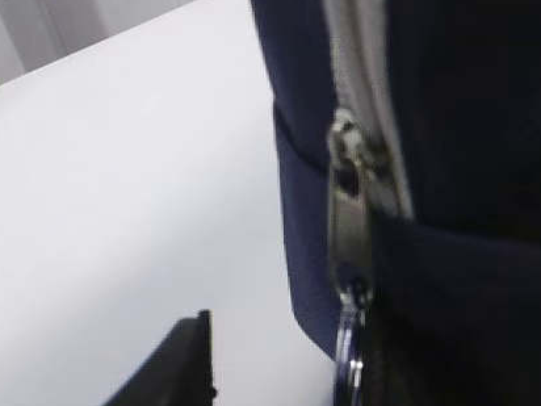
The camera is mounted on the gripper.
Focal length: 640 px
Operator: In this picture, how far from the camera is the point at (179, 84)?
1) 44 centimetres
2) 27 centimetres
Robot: 1
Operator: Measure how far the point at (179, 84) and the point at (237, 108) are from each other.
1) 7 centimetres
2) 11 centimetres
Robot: 1
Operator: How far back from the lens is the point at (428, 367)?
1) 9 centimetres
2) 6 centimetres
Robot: 1
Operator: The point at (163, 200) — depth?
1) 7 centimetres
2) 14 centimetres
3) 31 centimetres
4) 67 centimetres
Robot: 3
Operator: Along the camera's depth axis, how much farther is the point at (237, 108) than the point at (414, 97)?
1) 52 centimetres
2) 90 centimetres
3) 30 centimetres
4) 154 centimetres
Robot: 3
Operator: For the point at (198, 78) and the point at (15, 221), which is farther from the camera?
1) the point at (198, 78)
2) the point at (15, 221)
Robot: 1
